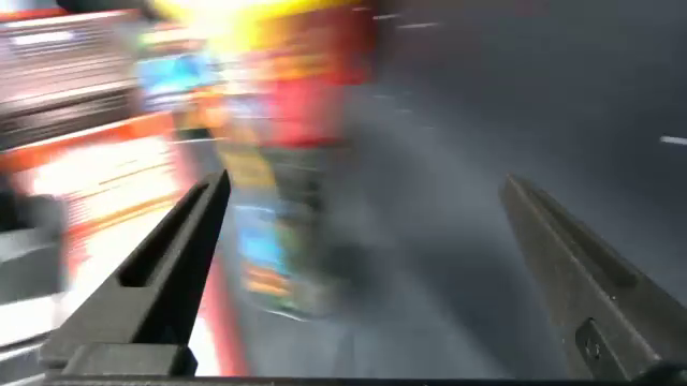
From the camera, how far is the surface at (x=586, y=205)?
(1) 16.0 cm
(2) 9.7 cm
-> (1)
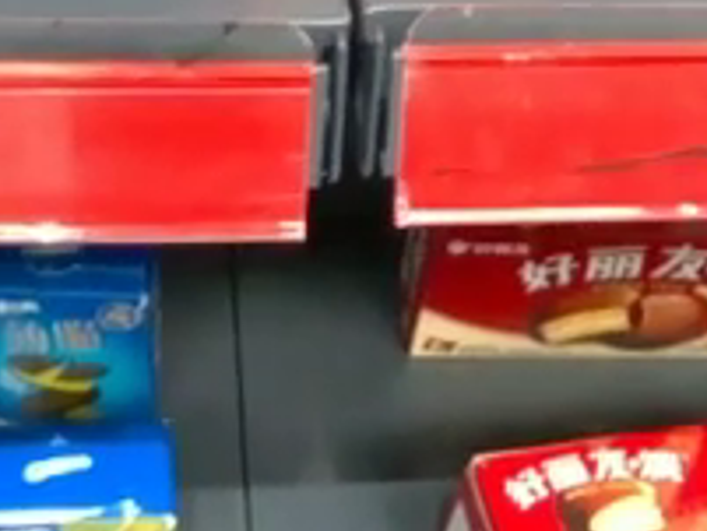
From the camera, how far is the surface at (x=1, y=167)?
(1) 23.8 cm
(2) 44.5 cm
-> (1)
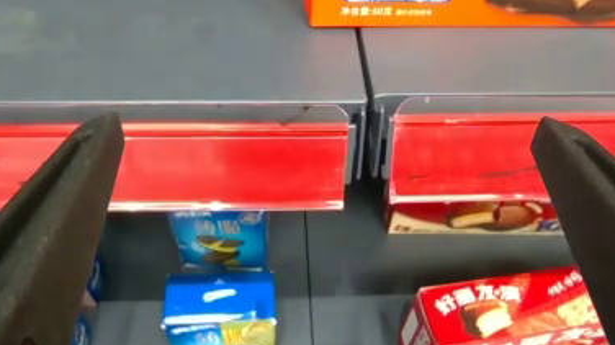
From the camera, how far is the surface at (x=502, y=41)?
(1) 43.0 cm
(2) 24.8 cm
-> (2)
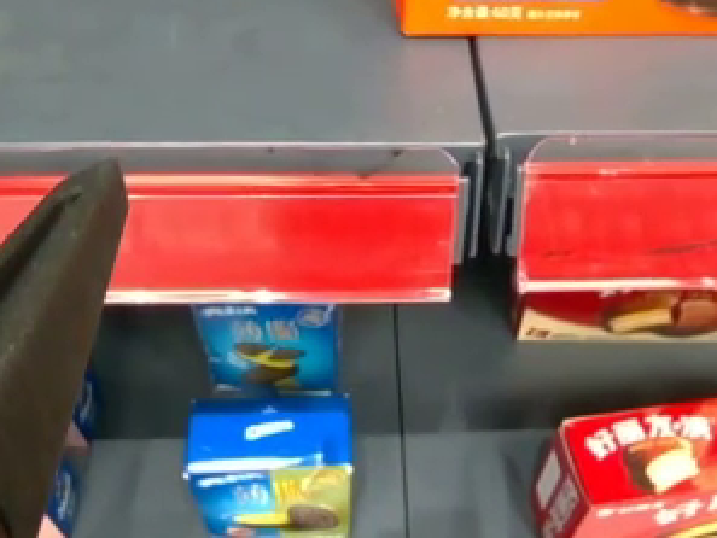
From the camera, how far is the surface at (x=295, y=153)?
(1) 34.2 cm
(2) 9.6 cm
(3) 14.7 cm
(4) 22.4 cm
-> (4)
